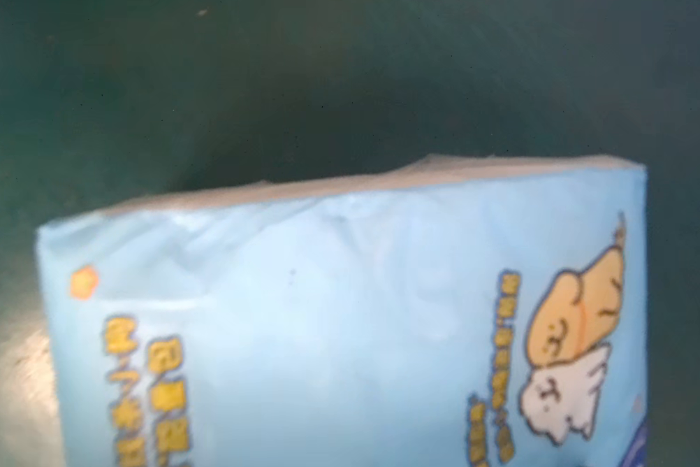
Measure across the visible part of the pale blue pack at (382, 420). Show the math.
Physical size: about 9.8 cm
Edge pixels: (62, 423), (643, 419)
Size in pixels = sqrt((643 - 62)^2 + (423 - 419)^2) = 581 px
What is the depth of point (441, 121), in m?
0.125
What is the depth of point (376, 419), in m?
0.068
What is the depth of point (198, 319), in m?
0.064
